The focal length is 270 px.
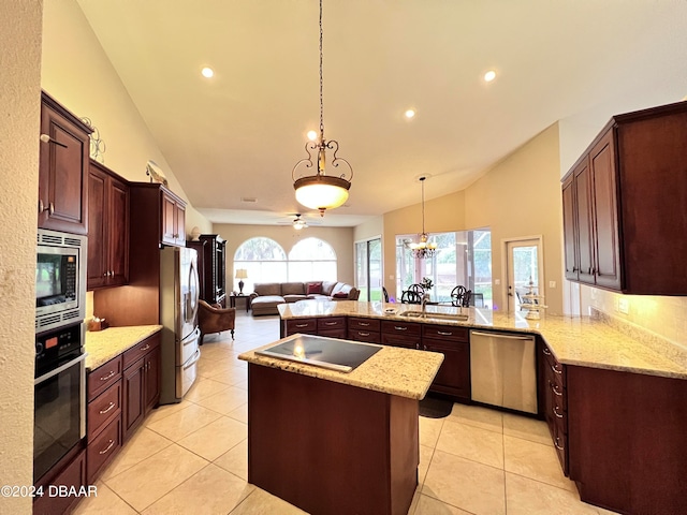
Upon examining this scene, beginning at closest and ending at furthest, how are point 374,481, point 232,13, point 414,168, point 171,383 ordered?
point 374,481, point 232,13, point 171,383, point 414,168

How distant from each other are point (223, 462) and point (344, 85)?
12.2ft

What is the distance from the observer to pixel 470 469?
1983mm

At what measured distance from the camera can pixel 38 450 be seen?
52.6 inches

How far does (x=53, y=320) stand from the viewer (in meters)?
1.45

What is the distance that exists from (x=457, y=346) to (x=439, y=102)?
9.44ft

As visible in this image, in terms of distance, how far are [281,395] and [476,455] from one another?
5.30 feet

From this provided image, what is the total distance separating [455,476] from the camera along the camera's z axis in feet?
6.29

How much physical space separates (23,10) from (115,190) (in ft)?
7.43

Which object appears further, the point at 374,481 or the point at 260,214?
the point at 260,214

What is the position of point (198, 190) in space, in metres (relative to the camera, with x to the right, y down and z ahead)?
(-2.96, -1.36, 5.59)

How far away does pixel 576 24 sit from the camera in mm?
2506

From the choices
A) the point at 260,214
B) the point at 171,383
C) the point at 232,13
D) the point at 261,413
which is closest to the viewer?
the point at 261,413

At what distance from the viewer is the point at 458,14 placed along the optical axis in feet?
7.57

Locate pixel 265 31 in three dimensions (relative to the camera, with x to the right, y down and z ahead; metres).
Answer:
(-0.68, -1.98, 2.40)

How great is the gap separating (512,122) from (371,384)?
433 centimetres

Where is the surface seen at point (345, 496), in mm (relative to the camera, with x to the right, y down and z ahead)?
(9, 1313, 1510)

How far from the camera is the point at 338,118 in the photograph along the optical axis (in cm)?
360

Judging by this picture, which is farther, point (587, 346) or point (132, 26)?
point (132, 26)

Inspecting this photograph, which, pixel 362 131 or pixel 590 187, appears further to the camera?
pixel 362 131

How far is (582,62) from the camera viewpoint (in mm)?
2984

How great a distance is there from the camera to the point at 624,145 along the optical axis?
157 cm

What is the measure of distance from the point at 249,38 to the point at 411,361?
2.99 metres
